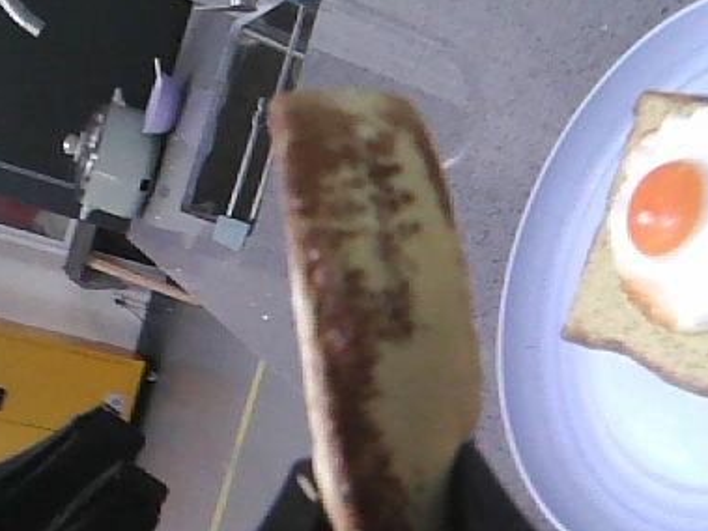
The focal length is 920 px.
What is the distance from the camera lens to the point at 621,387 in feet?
1.267

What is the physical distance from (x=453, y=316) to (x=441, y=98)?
0.570 m

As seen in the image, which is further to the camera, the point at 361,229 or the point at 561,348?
the point at 561,348

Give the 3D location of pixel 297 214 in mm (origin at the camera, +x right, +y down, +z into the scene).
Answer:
(-6, -5, 97)

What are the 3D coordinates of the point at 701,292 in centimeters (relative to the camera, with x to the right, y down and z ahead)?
(11.8, 0.9, 31.2)

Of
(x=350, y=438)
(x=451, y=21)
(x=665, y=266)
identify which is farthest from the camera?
(x=451, y=21)

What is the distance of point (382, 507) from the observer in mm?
92

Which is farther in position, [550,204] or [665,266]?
[550,204]

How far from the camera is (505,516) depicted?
9.3 centimetres

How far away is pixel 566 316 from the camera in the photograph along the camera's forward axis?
0.427 metres

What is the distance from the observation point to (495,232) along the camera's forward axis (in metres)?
0.529

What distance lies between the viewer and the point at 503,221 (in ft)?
1.718

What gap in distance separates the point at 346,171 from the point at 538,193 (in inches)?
13.97

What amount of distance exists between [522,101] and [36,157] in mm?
1602

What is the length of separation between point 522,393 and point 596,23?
20.9cm

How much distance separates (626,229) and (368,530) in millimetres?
294

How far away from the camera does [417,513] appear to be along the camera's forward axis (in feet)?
0.307

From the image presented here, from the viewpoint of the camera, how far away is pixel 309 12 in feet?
3.563

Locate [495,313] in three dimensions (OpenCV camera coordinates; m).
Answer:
(0.078, 0.026, 0.505)

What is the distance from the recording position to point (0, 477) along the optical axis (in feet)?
1.234

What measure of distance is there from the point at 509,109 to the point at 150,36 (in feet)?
5.099

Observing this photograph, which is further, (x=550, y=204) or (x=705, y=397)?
(x=550, y=204)

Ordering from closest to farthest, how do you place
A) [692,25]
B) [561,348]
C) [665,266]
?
[665,266]
[692,25]
[561,348]
